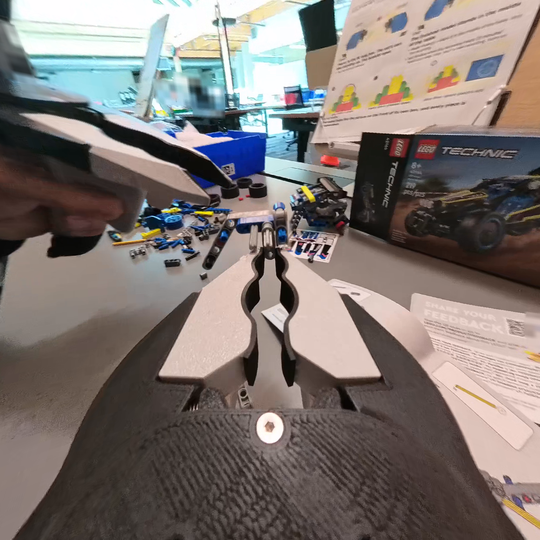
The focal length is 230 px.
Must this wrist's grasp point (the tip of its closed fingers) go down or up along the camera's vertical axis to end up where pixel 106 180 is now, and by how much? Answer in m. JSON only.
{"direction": "up", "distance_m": 0.041}

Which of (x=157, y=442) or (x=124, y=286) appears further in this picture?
(x=124, y=286)

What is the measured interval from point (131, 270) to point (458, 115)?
505 mm

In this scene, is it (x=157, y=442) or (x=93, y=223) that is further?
(x=93, y=223)

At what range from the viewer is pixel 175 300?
273mm

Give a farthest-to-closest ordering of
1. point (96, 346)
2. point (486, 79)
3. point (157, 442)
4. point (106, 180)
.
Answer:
point (486, 79) > point (96, 346) > point (106, 180) > point (157, 442)

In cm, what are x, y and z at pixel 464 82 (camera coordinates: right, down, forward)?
(26.2, -25.2, 30.5)

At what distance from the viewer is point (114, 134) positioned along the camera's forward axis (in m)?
0.162

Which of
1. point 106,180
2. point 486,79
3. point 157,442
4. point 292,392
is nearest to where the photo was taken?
point 157,442

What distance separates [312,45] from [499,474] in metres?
2.311

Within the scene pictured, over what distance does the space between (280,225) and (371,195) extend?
255 mm

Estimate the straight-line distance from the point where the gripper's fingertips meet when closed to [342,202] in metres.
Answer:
0.253

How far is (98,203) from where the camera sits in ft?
0.484

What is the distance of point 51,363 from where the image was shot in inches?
8.46

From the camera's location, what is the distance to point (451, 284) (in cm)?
26.1

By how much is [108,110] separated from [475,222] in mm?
371

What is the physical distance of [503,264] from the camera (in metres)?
0.254

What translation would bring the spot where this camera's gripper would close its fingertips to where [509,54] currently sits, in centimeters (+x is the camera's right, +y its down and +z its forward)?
(29.1, -24.8, 12.2)

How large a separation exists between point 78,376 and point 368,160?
0.406 meters

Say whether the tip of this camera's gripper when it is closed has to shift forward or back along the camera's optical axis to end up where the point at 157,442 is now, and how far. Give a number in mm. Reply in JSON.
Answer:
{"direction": "back", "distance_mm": 106}

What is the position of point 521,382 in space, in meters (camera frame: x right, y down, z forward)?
(0.187, 0.084, 0.168)

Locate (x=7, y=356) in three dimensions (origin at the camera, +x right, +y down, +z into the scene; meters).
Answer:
(-0.260, 0.086, 0.224)

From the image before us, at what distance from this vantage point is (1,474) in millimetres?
149

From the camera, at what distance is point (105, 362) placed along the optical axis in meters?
0.211

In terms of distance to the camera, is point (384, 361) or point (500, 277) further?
point (500, 277)

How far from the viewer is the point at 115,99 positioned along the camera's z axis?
4.568m

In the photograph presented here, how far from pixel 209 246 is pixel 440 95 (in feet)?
1.330
